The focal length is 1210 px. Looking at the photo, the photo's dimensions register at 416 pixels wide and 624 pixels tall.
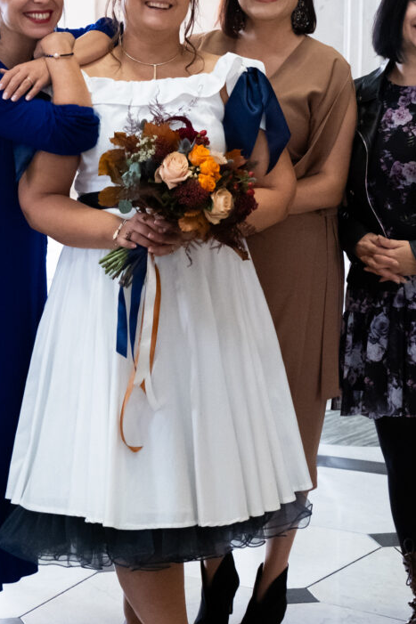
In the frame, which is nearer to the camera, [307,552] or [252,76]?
[252,76]

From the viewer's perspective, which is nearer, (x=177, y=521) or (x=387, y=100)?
(x=177, y=521)

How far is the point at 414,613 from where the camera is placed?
343 centimetres

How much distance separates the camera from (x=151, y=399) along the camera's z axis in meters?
2.69

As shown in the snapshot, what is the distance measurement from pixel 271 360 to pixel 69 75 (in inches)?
32.5

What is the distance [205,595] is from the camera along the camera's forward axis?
139 inches

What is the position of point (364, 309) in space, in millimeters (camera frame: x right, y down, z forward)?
(414, -8, 3207)

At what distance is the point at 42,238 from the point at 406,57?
1.07 metres

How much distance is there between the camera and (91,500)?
2.68m

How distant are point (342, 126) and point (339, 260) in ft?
1.21

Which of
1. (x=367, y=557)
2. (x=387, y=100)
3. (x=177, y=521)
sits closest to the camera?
(x=177, y=521)

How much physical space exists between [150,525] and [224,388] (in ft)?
1.13

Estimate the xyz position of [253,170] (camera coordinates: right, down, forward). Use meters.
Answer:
(0.11, -0.34, 2.89)

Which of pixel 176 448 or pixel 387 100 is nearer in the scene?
pixel 176 448

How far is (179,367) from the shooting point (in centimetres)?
273

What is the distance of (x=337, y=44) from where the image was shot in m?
6.68

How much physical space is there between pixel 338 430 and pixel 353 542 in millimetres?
1548

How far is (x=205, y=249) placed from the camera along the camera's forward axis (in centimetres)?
278

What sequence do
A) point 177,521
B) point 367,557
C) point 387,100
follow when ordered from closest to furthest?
point 177,521 → point 387,100 → point 367,557

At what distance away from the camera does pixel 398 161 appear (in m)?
3.11

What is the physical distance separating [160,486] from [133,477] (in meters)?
0.06

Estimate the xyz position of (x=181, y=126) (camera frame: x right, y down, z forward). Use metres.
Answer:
(-0.06, -0.41, 2.63)

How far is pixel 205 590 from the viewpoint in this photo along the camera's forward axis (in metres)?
3.52
